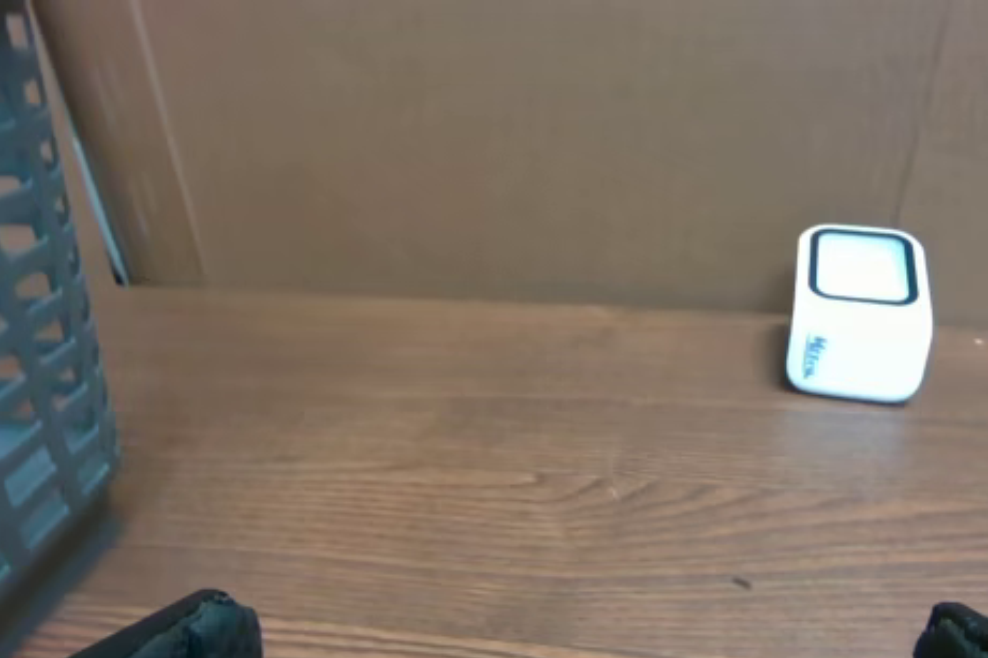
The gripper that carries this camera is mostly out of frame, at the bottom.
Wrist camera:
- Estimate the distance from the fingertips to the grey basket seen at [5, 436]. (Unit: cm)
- 29.3cm
